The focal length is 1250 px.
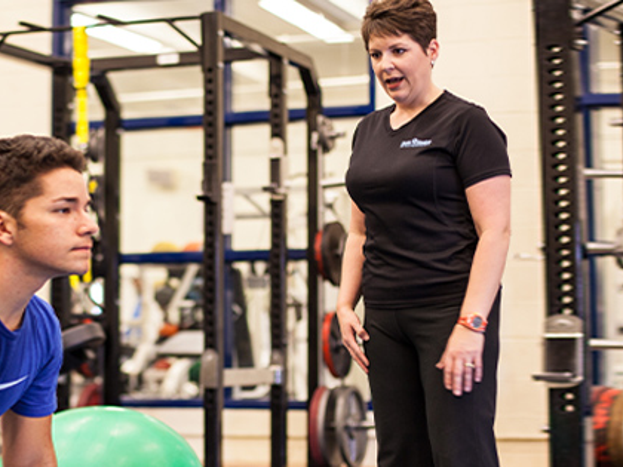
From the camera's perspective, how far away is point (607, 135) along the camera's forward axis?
508 centimetres

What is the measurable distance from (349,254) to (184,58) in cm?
204

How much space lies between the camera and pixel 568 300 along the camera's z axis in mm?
2813

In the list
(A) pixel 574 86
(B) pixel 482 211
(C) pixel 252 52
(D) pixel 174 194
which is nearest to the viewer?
(B) pixel 482 211

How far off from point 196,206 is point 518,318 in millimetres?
3124

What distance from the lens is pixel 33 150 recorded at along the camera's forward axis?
5.49ft

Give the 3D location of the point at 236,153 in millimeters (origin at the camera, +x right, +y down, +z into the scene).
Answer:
(-377, -403, 6299)

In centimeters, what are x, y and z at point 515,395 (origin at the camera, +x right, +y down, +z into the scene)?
(77, 62, 491)

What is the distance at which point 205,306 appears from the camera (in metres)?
3.85

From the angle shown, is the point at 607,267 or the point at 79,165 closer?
the point at 79,165

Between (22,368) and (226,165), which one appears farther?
(226,165)

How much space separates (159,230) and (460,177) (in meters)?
5.26

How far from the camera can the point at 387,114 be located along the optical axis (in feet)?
7.80

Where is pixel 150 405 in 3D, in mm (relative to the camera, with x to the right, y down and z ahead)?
(-717, 769, 5548)

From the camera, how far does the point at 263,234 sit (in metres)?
6.61

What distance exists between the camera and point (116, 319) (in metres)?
4.42

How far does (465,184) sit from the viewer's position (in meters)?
2.21

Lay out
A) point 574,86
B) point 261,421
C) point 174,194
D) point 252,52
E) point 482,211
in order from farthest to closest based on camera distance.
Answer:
point 174,194 > point 261,421 > point 252,52 > point 574,86 > point 482,211

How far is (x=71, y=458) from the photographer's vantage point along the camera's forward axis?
9.50 ft

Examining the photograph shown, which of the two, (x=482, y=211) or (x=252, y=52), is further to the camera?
(x=252, y=52)

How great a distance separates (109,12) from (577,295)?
348cm

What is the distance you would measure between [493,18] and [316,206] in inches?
42.5

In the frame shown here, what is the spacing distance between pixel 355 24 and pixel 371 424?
1851 millimetres
